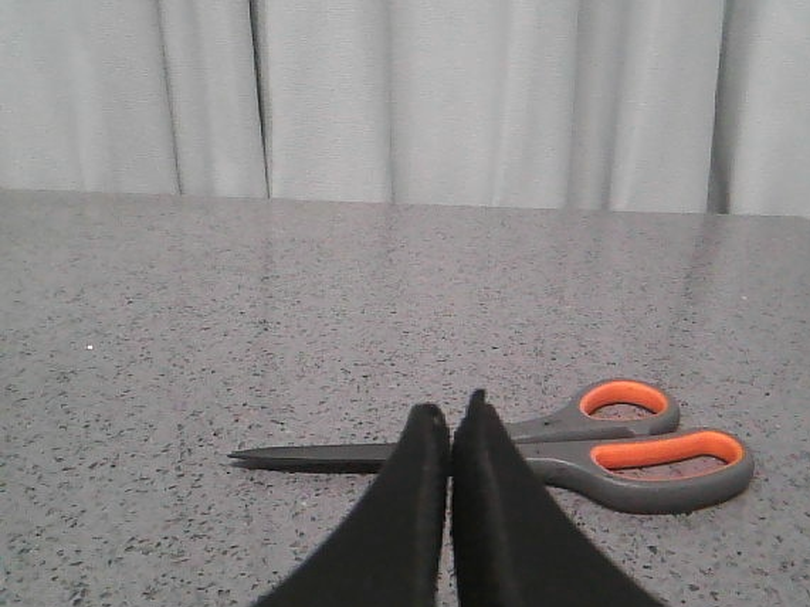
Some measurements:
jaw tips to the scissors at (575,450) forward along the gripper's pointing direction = 13.2 cm
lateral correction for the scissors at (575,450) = right
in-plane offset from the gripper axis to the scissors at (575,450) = right: 4.9 cm, then down: 9.6 cm
